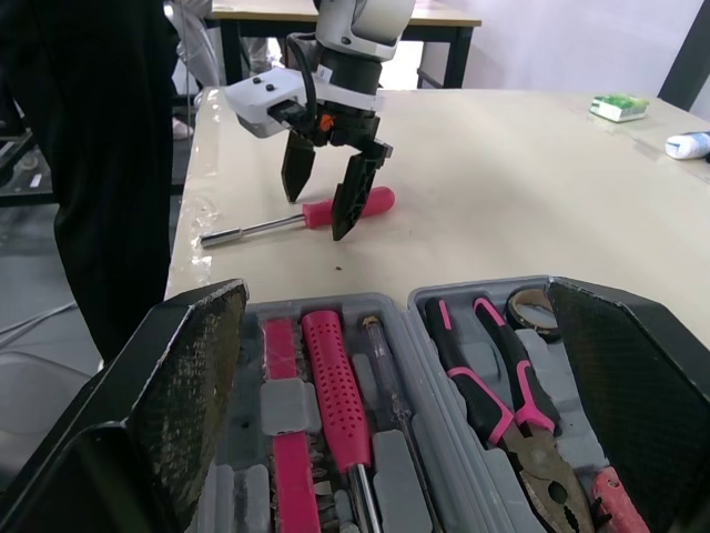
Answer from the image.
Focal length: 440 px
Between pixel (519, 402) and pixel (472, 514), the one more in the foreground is pixel (472, 514).
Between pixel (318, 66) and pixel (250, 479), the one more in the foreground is pixel (250, 479).
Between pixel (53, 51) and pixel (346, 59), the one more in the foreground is pixel (346, 59).
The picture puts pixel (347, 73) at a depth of 30 centimeters.
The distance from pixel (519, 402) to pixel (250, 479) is 14 centimeters.
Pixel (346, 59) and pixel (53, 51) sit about 50 centimeters from each other.
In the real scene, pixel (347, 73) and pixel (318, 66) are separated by 2 centimeters, point to point.
